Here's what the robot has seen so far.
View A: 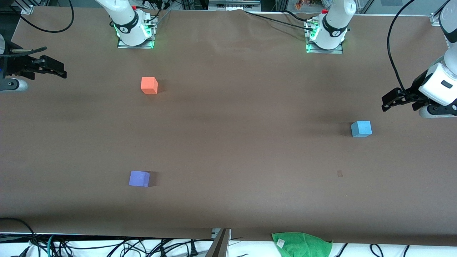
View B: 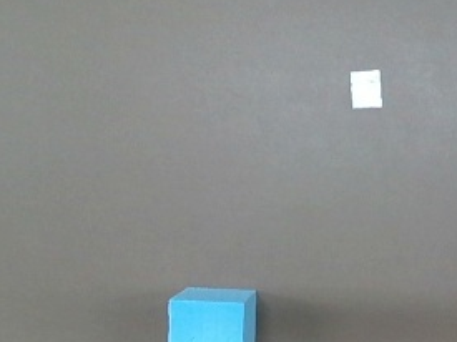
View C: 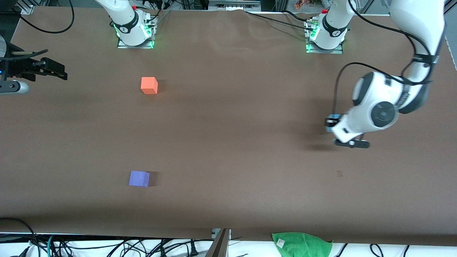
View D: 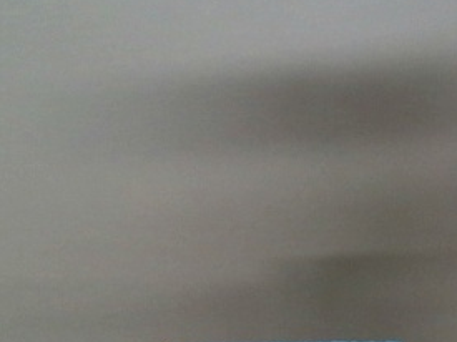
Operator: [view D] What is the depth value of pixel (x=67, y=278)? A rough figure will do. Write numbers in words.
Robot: two hundred eighty-four millimetres
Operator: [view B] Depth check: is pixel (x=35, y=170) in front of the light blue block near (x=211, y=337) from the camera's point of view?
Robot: no
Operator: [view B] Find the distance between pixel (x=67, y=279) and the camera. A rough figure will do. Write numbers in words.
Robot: five hundred sixty-seven millimetres
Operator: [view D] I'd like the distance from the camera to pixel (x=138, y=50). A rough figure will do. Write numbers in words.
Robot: two hundred fifty millimetres
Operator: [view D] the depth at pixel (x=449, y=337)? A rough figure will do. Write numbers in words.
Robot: two hundred fifty-seven millimetres
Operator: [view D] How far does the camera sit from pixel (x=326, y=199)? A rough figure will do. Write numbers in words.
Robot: two hundred fifty-two millimetres
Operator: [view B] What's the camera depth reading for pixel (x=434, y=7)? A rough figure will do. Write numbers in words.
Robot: five hundred thirteen millimetres
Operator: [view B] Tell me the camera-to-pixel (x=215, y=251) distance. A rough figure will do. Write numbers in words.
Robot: five hundred forty-five millimetres
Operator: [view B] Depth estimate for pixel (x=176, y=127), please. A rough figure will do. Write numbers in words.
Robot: five hundred fifty millimetres
